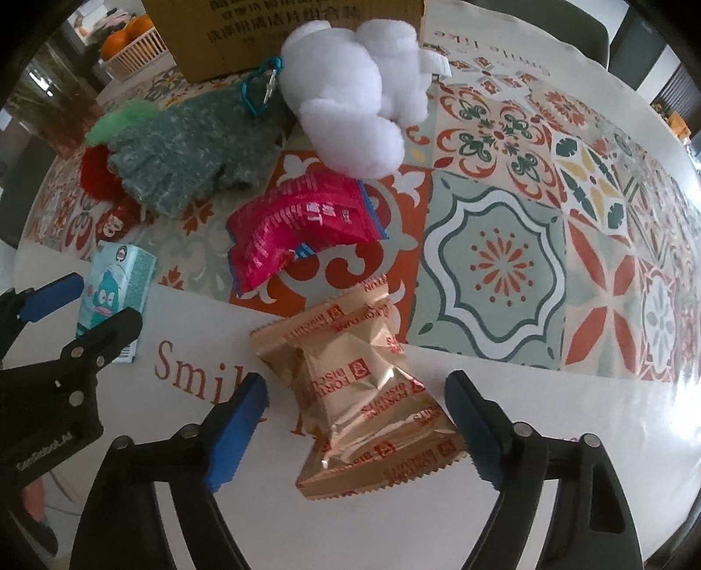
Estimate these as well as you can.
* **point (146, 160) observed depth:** 10 centimetres
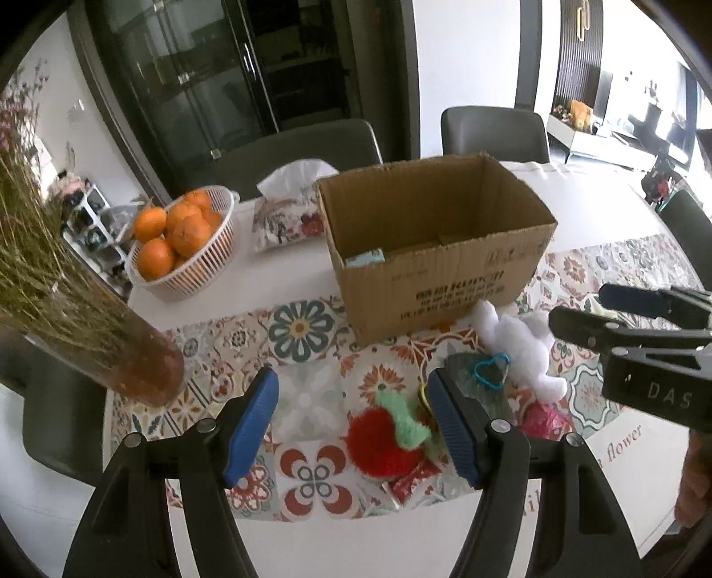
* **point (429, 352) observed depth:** 32 centimetres
